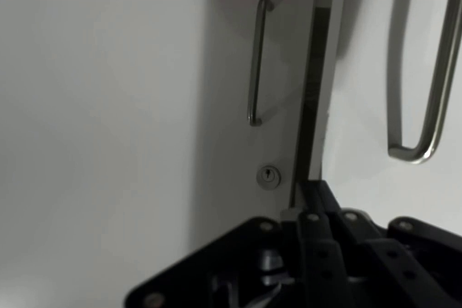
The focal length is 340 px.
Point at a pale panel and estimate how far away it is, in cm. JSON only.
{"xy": [102, 147], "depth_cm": 36.1}
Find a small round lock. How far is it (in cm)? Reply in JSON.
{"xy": [270, 178], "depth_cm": 32.4}
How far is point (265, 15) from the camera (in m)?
0.30
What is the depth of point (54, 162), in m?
0.38
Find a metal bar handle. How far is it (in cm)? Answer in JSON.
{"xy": [256, 63], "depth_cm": 29.7}
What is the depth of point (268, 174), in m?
0.32
